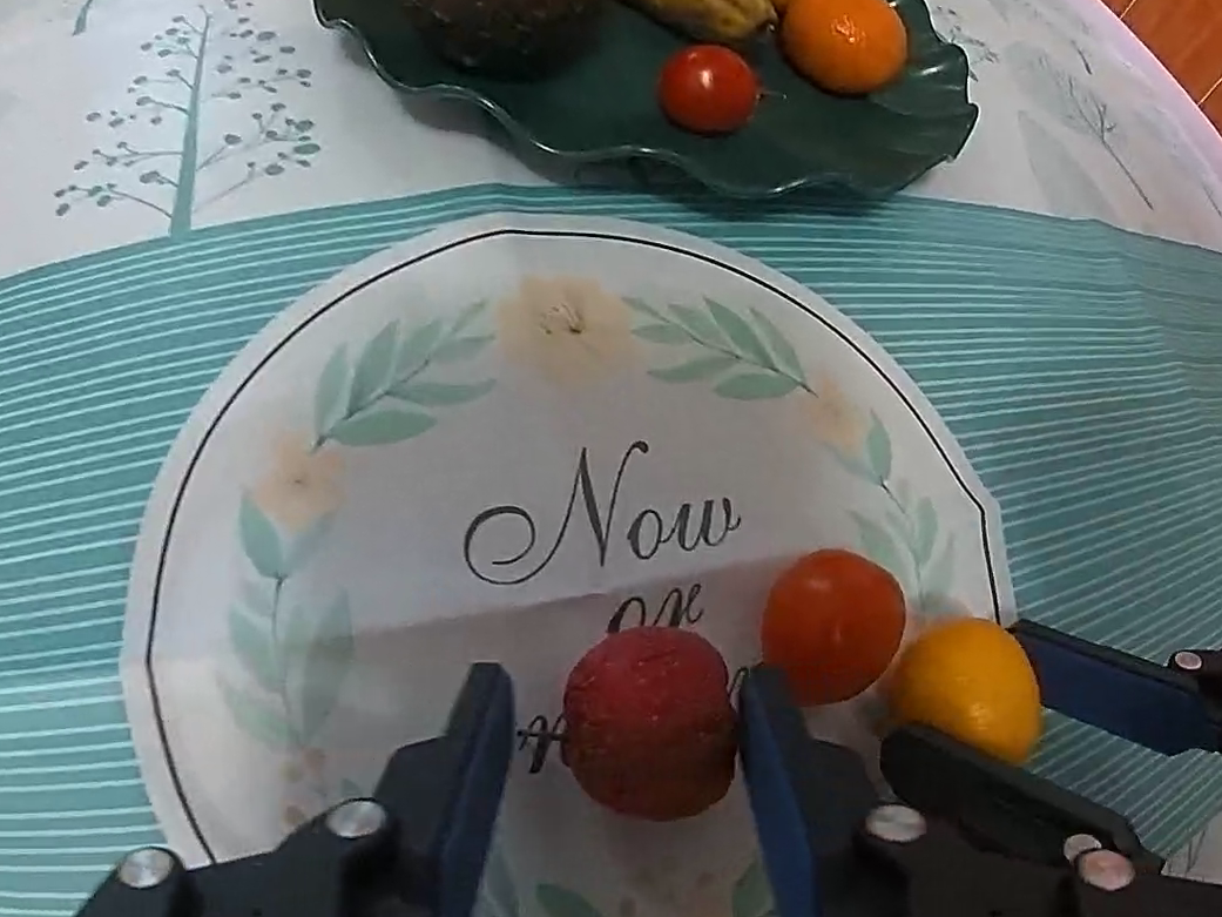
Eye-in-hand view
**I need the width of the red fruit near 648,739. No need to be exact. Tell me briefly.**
Just about 28 mm.

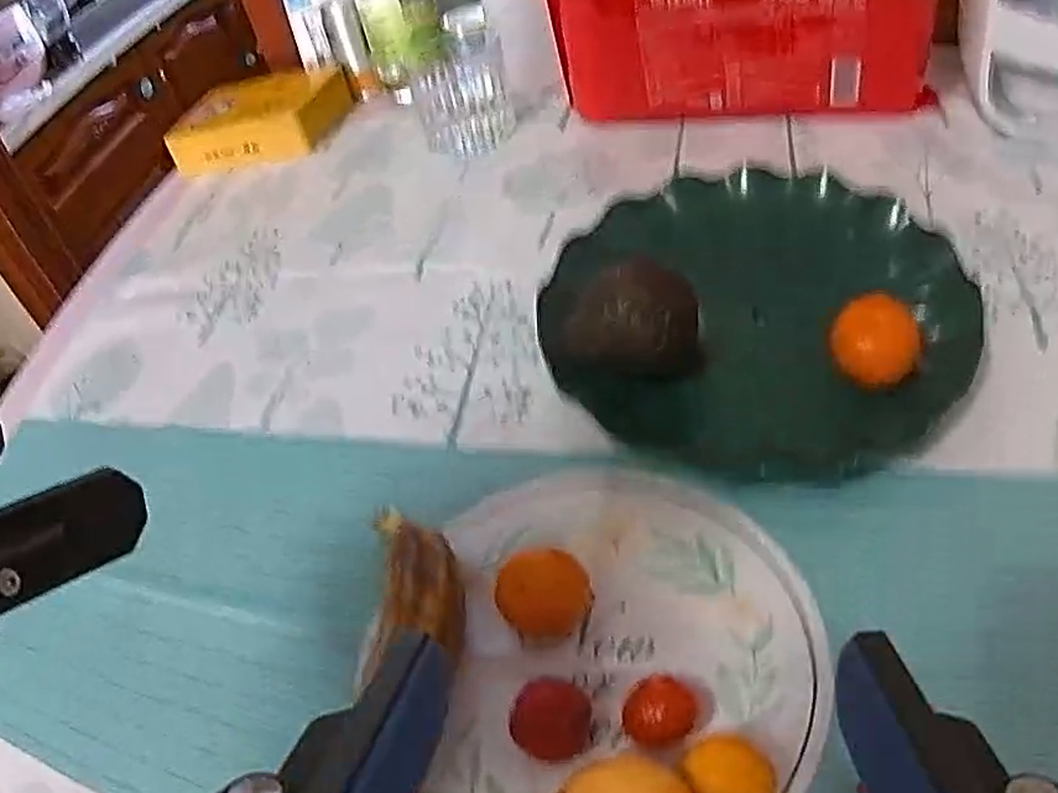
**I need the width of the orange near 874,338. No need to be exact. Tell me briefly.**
Just about 48 mm.

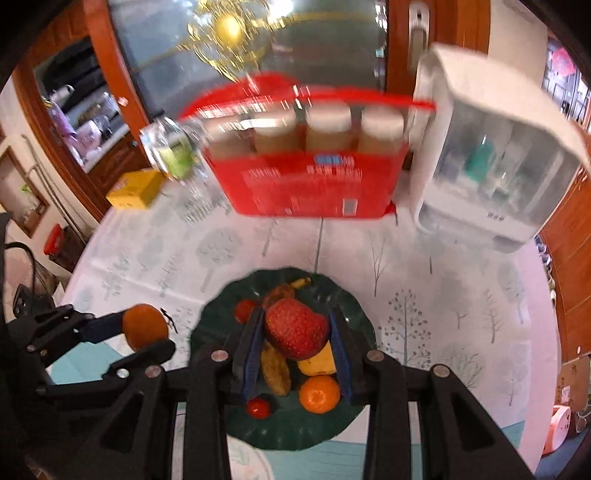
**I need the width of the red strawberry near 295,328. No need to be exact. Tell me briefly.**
Just about 35 mm.

